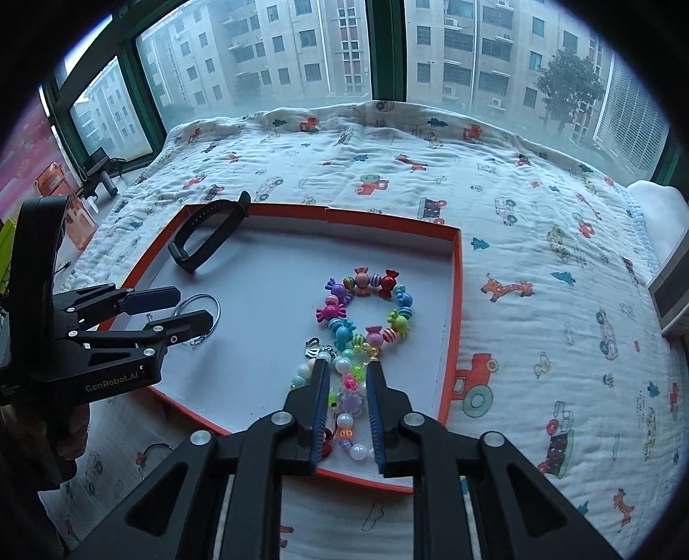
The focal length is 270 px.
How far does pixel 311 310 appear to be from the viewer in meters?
0.197

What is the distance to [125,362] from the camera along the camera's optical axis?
0.097m

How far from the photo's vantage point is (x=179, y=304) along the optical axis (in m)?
0.213

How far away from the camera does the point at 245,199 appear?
23.0 centimetres

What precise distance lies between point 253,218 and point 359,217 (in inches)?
4.41

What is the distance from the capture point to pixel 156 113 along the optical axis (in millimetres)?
431

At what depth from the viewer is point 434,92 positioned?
1.055ft

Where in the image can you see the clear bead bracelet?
(346,402)

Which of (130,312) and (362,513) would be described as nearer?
(362,513)

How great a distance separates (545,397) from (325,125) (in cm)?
47.1

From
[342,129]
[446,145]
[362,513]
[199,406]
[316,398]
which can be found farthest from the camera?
[342,129]

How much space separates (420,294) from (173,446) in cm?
22.1

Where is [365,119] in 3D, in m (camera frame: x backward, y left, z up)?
(-0.353, -0.032, 0.285)

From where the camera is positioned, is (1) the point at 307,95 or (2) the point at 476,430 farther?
(1) the point at 307,95

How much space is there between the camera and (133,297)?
0.540 feet

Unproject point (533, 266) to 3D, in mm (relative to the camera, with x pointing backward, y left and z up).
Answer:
(-203, -176, 29)

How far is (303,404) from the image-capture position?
2.98 inches
